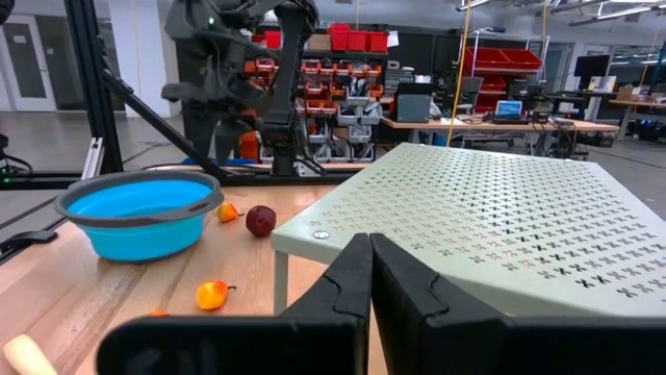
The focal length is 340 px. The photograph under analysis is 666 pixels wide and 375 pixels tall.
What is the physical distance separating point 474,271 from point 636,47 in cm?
619.6

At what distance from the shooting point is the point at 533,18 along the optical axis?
15.392 ft

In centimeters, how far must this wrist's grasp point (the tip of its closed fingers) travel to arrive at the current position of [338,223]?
10.2

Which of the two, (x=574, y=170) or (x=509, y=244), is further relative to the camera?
(x=574, y=170)

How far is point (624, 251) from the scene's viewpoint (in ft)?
0.602

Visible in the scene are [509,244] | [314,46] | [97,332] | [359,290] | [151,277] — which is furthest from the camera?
[314,46]

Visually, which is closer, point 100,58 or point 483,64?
point 100,58

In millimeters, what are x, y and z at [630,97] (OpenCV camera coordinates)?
(4000, -1243, 4510)

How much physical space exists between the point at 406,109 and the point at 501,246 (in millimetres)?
2231

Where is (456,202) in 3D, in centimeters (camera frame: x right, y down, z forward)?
(8.9, 1.0, 24.6)

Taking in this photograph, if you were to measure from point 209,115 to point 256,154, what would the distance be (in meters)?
2.242

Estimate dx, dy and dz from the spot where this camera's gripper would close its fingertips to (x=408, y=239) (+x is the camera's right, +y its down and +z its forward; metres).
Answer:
(0.032, 0.010, 0.083)

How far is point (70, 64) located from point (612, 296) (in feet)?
19.917

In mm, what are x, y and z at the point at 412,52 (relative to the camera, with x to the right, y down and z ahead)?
(1046, -1823, 4477)

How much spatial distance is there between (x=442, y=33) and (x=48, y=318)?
494.7 cm

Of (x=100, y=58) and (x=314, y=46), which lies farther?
(x=314, y=46)

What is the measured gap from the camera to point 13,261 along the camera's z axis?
0.431 metres

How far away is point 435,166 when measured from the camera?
0.344 m

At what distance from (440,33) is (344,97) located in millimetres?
2890

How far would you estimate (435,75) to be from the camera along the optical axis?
14.985 ft

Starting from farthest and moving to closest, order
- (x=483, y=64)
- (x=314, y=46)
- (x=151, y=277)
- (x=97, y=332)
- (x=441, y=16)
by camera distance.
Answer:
(x=441, y=16), (x=483, y=64), (x=314, y=46), (x=151, y=277), (x=97, y=332)

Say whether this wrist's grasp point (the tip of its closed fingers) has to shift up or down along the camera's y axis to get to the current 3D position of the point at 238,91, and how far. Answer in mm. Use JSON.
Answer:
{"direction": "up", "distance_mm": 170}

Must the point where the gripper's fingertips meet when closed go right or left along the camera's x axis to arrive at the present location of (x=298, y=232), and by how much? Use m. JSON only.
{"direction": "left", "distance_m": 0.032}

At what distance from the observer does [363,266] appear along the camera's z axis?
8.0 cm

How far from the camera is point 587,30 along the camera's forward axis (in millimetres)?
4566

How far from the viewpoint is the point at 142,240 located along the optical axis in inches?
15.65

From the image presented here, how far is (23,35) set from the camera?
173.18 inches
